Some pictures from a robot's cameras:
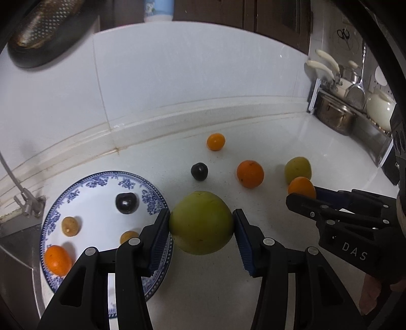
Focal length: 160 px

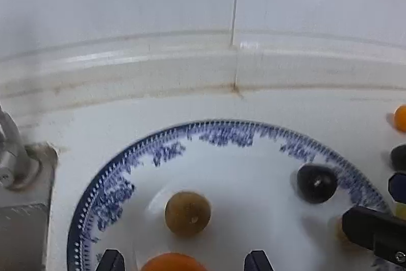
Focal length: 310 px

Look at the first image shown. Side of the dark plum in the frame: left.
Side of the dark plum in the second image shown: right.
